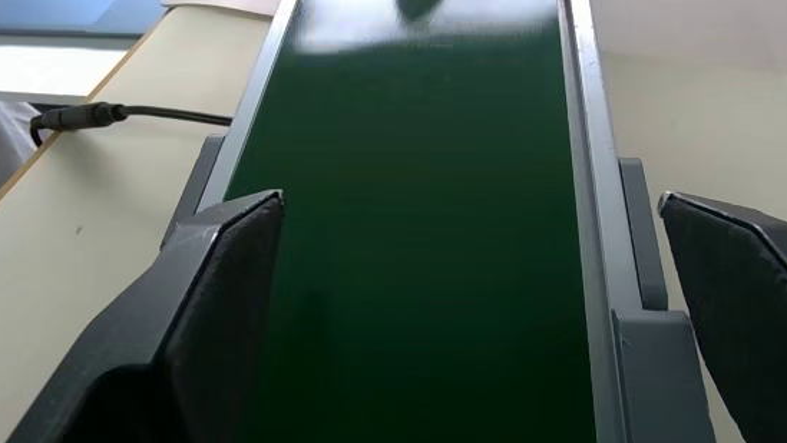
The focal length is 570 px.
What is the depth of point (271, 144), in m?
0.141
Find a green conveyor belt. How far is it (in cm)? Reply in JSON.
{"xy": [447, 314], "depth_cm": 11.0}
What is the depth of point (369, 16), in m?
0.174
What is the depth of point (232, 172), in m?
0.132
